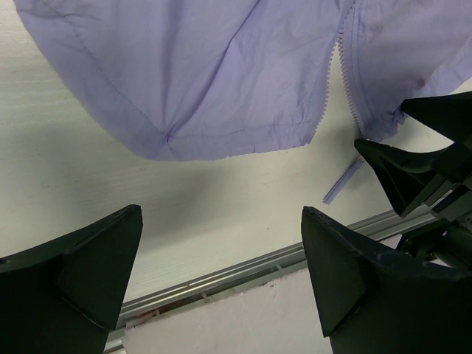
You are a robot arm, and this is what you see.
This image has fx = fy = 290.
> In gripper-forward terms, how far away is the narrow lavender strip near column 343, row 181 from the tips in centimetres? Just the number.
10.6
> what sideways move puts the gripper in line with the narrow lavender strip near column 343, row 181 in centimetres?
right by 12.1
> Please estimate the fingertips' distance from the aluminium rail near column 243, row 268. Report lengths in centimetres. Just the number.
17.5
